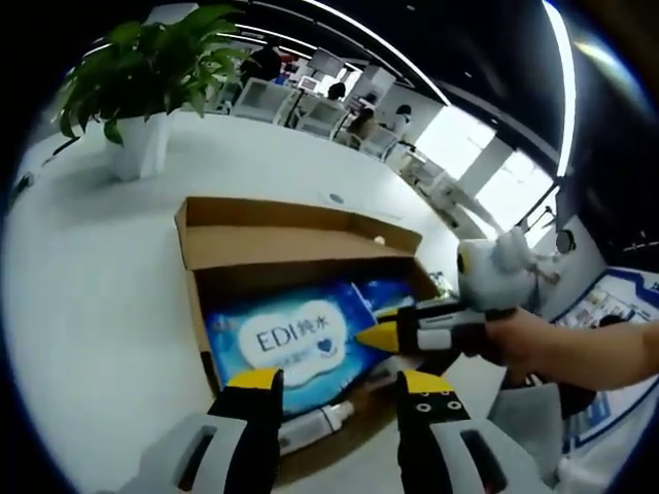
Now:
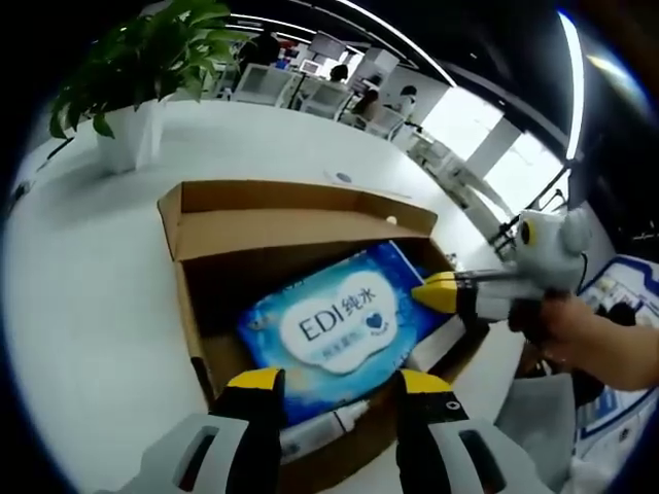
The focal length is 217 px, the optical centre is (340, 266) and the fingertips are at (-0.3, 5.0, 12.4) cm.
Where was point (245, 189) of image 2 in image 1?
[247, 207]
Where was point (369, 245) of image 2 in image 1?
[356, 264]
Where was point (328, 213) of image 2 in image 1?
[322, 232]
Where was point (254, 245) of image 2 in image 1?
[257, 260]
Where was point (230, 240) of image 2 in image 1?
[234, 253]
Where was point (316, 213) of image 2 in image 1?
[311, 232]
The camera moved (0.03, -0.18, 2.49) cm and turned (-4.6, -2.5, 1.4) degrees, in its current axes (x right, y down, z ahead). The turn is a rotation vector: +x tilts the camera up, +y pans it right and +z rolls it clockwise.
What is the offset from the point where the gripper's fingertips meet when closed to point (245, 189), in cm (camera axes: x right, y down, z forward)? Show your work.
Same point in image 1: (247, 207)
Lens distortion: too large to triangulate
Depth: about 25.2 cm
Right of the camera: about -12.4 cm
Down from the camera: about -10.0 cm
Offset = (right, down, depth) - fingertips = (-12.4, -10.0, 25.2) - (-0.3, 5.0, 12.4) = (-12.1, -15.0, 12.8) cm
Is that point where the fingertips would close? no
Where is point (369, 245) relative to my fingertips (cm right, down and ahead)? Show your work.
Same point in image 1: (356, 264)
Lens distortion: small
Without the rotation = (356, 264) rotated by (4.6, 2.5, -1.4) degrees = (365, 246)
Parallax in x = 365 - 369 = -4 px, too small to triangulate
Depth: about 22.0 cm
Right of the camera = (x - centre x) * depth / focal length = (369 - 340) * 22.0 / 217 = 2.9 cm
Down from the camera = (y - centre y) * depth / focal length = (245 - 266) * 22.0 / 217 = -2.1 cm
Offset = (right, down, depth) - fingertips = (2.9, -2.1, 22.0) - (-0.3, 5.0, 12.4) = (3.2, -7.1, 9.6) cm
Is that point where the fingertips would close? no
